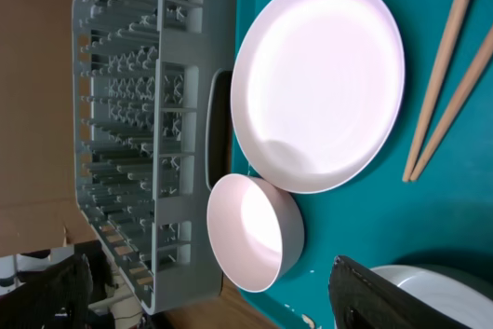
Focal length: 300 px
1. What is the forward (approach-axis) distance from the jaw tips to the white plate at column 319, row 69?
21.1 centimeters
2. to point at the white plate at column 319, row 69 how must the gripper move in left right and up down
Right: 9.9 centimeters, up: 3.2 centimeters
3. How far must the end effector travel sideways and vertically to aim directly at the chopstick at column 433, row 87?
Right: 14.6 centimeters, up: 3.3 centimeters
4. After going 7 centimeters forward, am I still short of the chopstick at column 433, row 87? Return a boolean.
True
